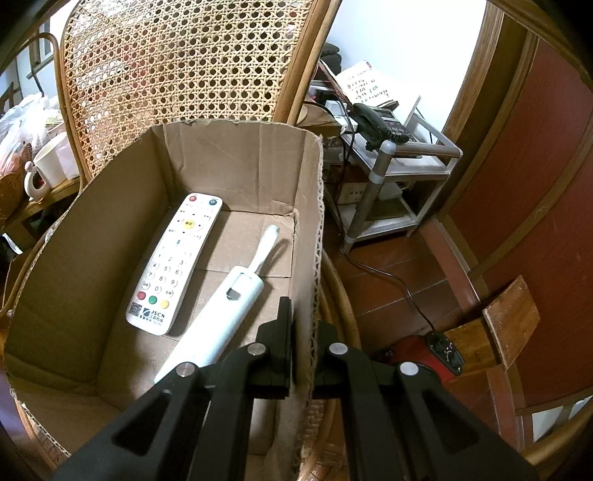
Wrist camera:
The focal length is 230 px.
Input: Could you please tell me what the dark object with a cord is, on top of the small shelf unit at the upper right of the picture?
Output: A desk telephone
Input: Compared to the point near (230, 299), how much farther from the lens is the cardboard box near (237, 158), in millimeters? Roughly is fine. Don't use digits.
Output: Thirty-seven millimetres.
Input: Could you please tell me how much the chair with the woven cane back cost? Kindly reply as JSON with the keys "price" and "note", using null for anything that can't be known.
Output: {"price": null, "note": "The photo doesn't show what the chair cost, so I can't tell."}
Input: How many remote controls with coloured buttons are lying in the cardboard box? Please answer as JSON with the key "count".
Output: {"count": 1}
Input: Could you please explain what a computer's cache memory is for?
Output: Cache memory keeps frequently used data close to the processor so it can be reached more quickly.
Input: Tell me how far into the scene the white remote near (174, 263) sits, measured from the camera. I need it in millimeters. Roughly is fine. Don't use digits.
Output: One hundred seventy-seven millimetres.
